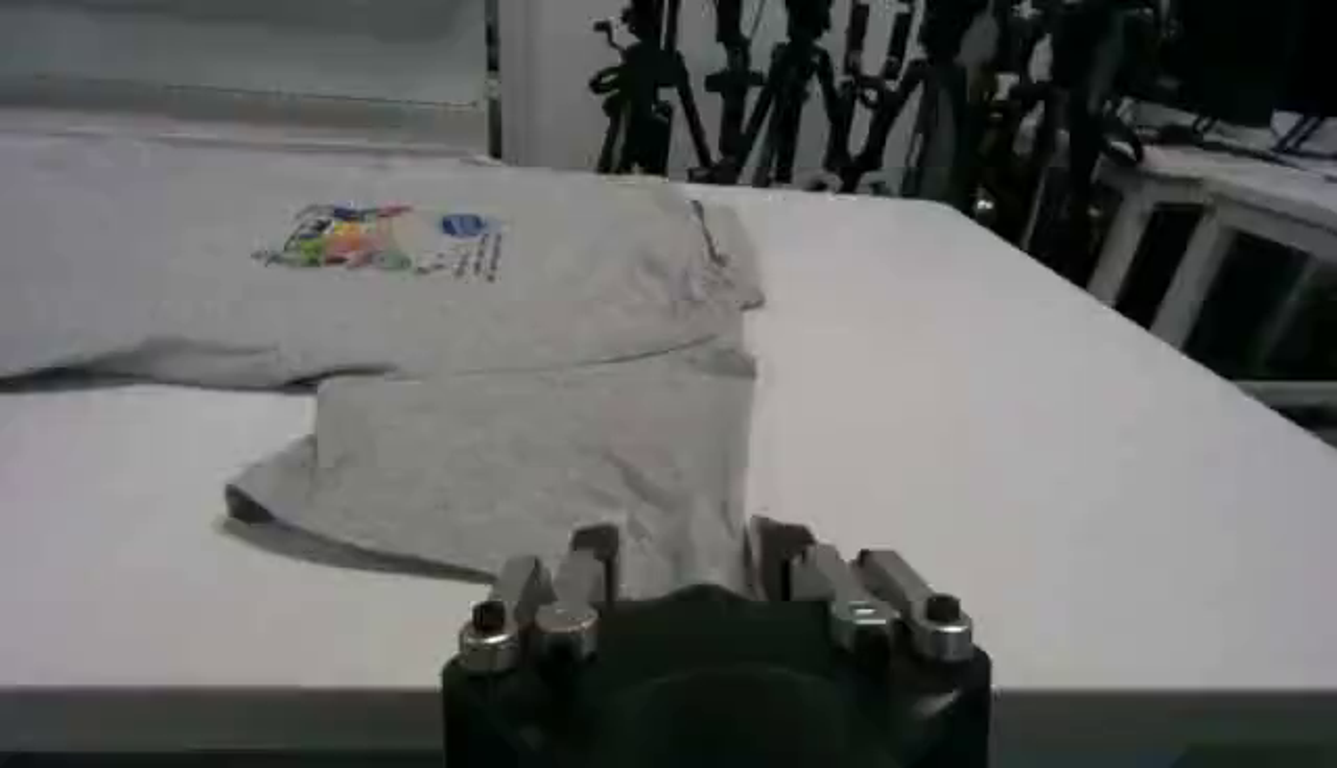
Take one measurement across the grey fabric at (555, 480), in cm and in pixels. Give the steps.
True span: about 17.2 cm
Edge pixels: (263, 507), (744, 463)
Span in pixels = sqrt((744 - 263)^2 + (507 - 463)^2) = 483 px
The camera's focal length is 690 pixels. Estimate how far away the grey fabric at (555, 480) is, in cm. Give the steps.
Distance from the camera = focal length * true span / span in pixels = 690 * 17.2 / 483 = 24.6 cm
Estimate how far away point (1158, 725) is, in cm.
20.7
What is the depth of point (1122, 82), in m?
1.304
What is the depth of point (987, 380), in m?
0.371
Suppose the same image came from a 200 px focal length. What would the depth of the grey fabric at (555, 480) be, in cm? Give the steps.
Distance from the camera = focal length * true span / span in pixels = 200 * 17.2 / 483 = 7.1 cm
